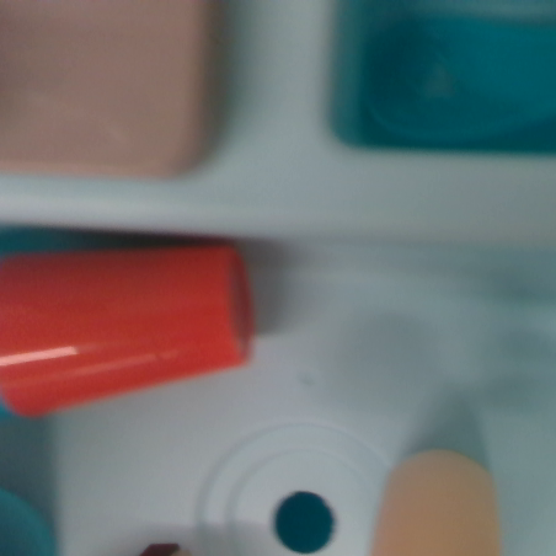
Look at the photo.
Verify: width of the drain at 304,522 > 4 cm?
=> No.
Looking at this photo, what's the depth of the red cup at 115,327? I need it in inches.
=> 6.8 in.
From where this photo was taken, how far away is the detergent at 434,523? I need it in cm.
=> 16.0 cm.
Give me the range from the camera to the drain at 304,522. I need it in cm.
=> 21.3 cm.
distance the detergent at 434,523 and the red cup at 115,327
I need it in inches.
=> 3.3 in.
